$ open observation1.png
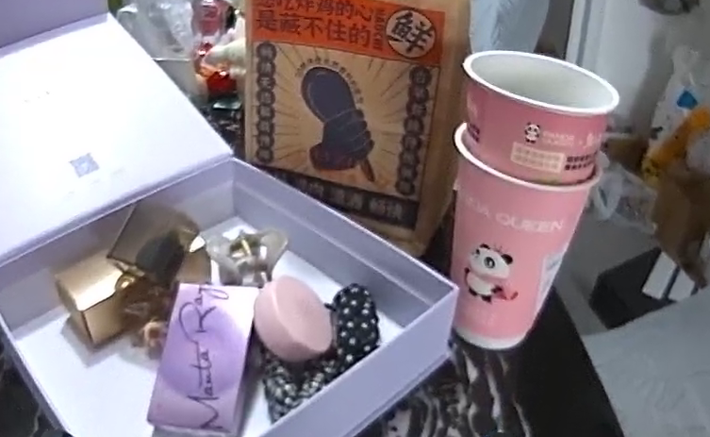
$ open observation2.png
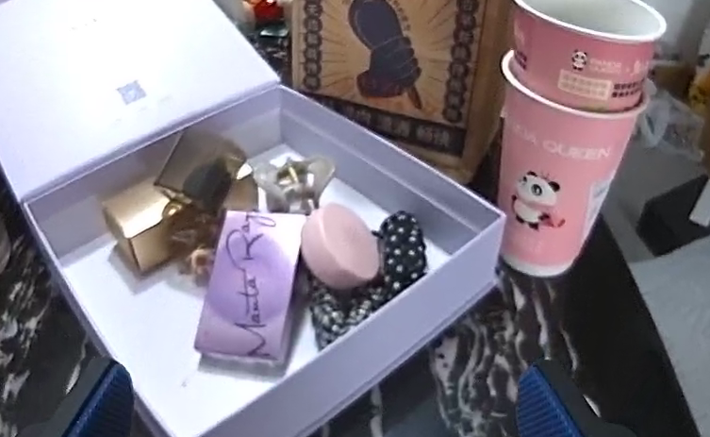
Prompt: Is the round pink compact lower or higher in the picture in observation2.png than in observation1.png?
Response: higher

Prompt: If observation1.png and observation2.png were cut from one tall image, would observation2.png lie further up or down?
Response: down

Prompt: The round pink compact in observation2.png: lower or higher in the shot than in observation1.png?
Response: higher

